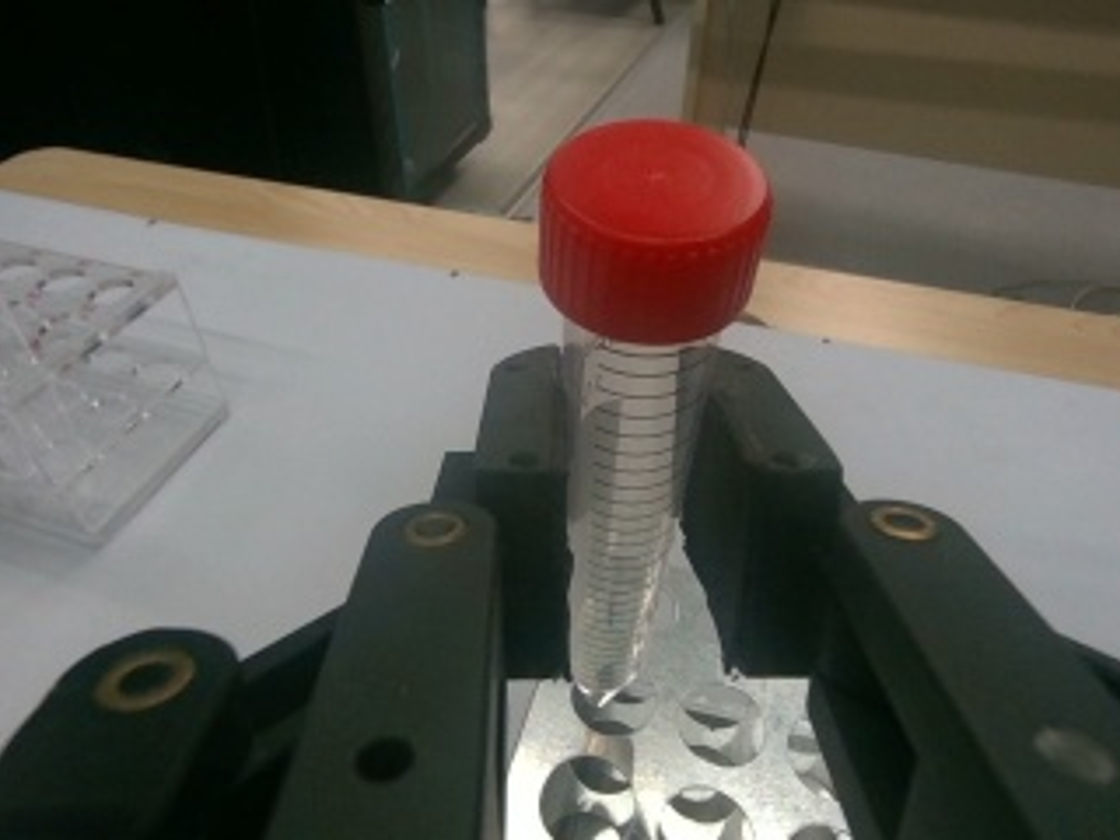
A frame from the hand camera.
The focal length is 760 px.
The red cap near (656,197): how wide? 1.8 cm
